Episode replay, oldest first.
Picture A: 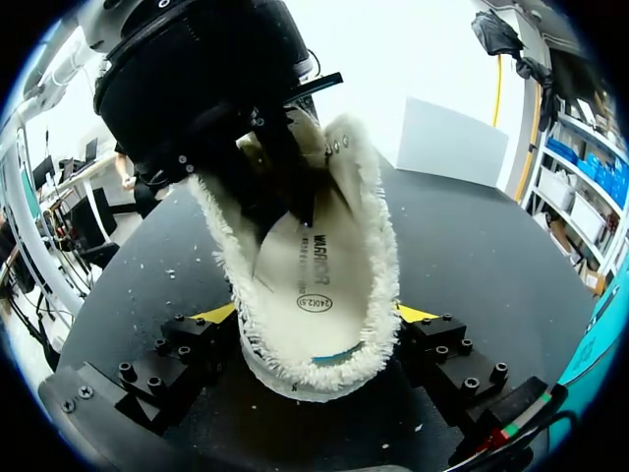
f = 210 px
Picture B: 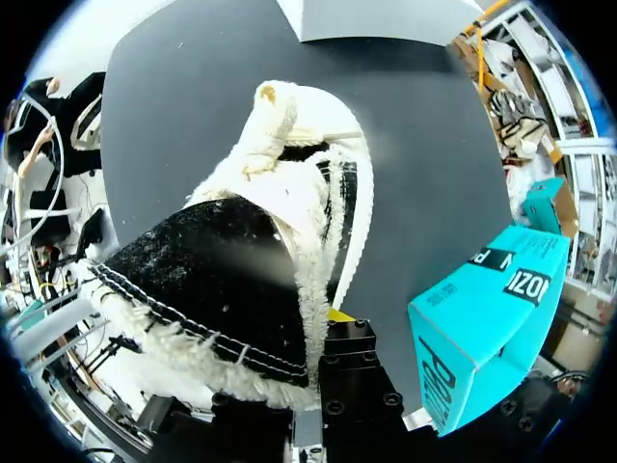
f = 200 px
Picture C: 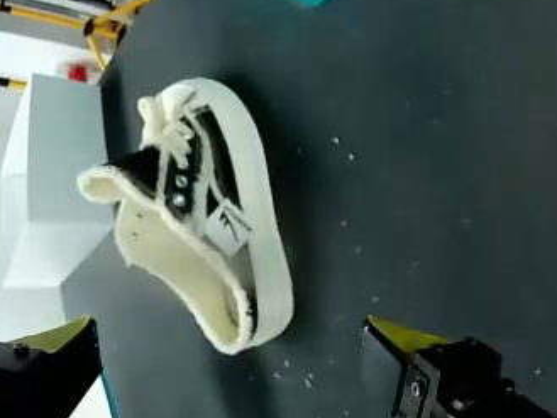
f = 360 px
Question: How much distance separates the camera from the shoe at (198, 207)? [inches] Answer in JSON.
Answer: {"answer_in": 10.2}

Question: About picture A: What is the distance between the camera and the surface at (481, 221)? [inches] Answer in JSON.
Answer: {"answer_in": 8.7}

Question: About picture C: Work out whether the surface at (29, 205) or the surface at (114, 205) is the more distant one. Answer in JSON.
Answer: {"answer": "surface at (114, 205)"}

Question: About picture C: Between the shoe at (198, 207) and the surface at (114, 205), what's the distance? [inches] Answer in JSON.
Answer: {"answer_in": 12.6}

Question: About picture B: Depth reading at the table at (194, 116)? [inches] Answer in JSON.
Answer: {"answer_in": 8.0}

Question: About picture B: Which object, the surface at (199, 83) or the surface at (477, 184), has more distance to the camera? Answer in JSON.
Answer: {"answer": "surface at (477, 184)"}

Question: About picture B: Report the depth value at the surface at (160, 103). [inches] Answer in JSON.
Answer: {"answer_in": 7.6}

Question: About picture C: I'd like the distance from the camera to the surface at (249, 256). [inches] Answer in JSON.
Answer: {"answer_in": 10.7}

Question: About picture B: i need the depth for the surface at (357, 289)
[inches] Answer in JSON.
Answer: {"answer_in": 9.8}

